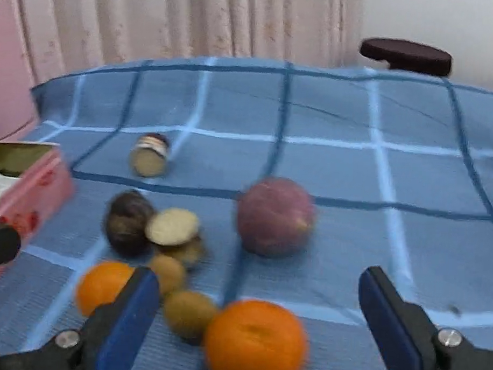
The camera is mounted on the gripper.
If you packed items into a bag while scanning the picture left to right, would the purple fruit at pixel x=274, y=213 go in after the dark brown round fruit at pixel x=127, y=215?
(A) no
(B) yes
(B) yes
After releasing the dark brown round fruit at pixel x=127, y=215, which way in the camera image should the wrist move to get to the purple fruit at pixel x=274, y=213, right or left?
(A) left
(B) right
(B) right
